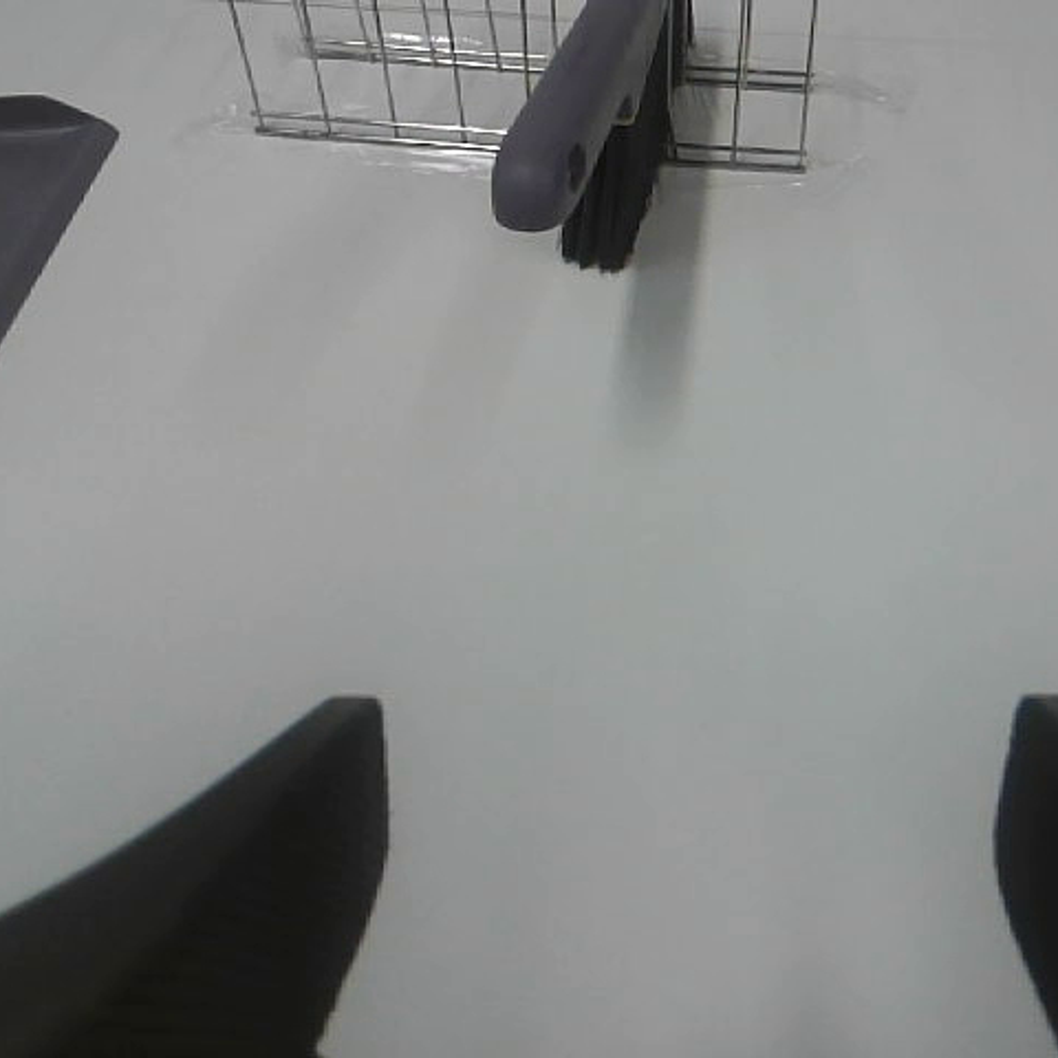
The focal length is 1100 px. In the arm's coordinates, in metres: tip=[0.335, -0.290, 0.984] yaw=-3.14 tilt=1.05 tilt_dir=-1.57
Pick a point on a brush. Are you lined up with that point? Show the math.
Brush: pixel (574, 100)
Spot straight below the gripper: below the picture
Gap right in the picture ≈ -0.039 m
Gap up in the picture ≈ 0.322 m
Picture right, in the arm's axes = (cos(yaw), sin(yaw)) = (cos(-3.14), sin(-3.14)) = (-1.000, -0.002)
Picture up, in the arm's axes = (-sin(yaw), cos(yaw)) = (0.002, -1.000)
Move = gap right × picture right + gap up × picture up = -0.039 × (-1.000, -0.002) + 0.322 × (0.002, -1.000) = (0.040, -0.322) m
Target = tip + move = (0.335, -0.290) + (0.040, -0.322) = (0.375, -0.612) m
Distance to move = √(0.040² + (-0.322)²) = 0.324 m
Lined up (within 0.02 m)? 0.324 ≥ 0.02, so no
